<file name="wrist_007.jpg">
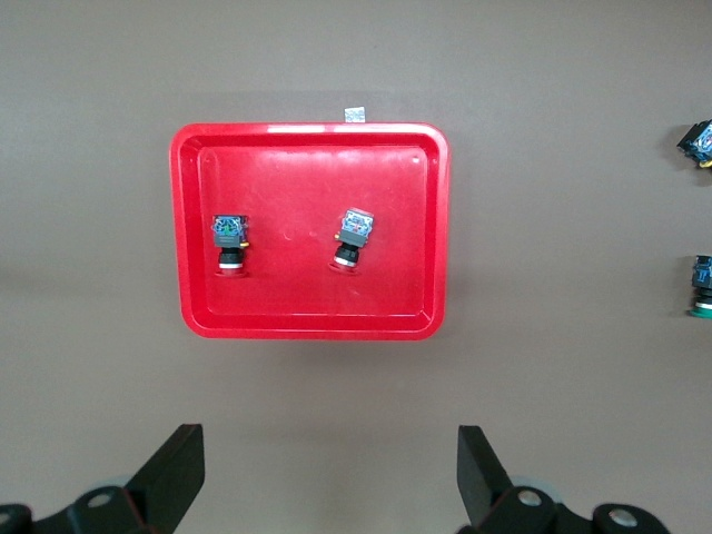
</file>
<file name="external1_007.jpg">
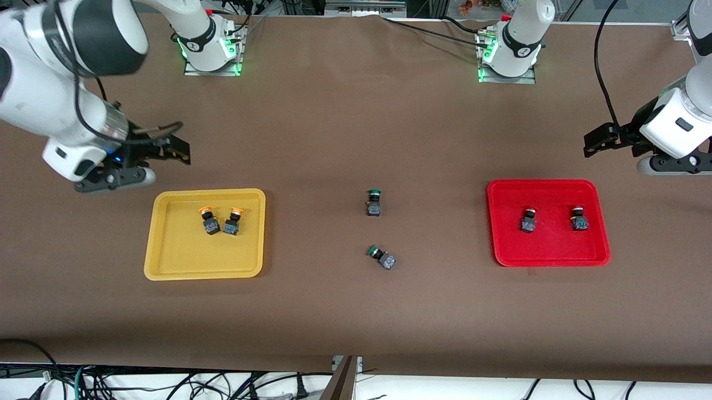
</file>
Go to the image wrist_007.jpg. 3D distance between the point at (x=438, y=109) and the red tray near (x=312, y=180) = 17.4 cm.
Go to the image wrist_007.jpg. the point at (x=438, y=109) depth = 51.7 cm.
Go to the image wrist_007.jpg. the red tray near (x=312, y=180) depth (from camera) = 53.4 cm.
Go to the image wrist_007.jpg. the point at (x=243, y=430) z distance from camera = 60.0 cm.
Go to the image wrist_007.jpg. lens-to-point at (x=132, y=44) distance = 51.0 cm.
